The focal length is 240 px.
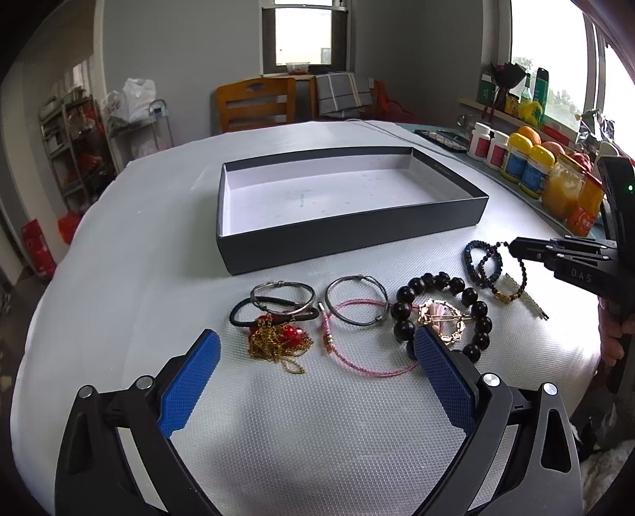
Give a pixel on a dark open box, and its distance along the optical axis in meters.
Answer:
(349, 234), 0.204 meters

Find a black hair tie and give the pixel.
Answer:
[238,318]

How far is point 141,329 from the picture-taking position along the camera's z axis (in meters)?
0.153

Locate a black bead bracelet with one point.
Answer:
[478, 308]

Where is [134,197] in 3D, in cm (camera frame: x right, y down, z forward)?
(-31.4, -11.2, 32.2)

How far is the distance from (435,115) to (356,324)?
131.1 centimetres

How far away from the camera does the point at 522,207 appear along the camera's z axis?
0.310 m

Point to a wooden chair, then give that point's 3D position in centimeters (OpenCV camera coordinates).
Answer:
[256, 103], at (-32.2, -83.7, 106.4)

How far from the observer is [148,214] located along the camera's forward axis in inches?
10.96

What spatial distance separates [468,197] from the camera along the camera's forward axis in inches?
10.36

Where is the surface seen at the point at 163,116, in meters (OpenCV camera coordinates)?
(-0.764, -0.725, 0.868)

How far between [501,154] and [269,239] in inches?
21.81

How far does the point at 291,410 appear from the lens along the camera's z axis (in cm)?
12.2

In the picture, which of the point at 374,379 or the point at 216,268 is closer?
the point at 374,379

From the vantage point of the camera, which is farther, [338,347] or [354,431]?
[338,347]

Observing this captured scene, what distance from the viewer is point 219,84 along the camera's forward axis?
95.3 cm

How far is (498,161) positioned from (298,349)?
0.579 metres

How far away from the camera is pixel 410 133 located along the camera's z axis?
57.2 cm

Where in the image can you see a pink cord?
(357,363)

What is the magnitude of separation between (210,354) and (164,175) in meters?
0.427

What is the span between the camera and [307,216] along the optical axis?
25.5cm

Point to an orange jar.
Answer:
(560, 195)

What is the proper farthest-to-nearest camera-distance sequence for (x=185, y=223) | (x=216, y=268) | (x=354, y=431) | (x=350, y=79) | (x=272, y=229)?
(x=350, y=79) > (x=185, y=223) > (x=216, y=268) > (x=272, y=229) > (x=354, y=431)
